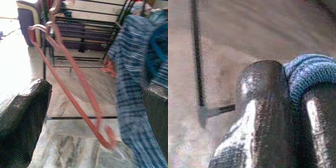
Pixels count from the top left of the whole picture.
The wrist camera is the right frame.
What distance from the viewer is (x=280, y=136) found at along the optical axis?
0.066 metres

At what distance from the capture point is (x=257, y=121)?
0.069m

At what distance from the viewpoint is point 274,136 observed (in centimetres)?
6.6

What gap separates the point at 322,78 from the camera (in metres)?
0.084

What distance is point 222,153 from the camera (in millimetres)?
69

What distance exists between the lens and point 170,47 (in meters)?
1.093

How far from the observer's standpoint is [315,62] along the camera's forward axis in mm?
88

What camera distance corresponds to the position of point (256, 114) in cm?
7.1

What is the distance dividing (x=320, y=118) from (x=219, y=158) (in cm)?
2.1

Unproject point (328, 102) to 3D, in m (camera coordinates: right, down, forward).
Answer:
(0.016, 0.004, 0.074)

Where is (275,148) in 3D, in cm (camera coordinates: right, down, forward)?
(0.4, 1.2, 6.4)
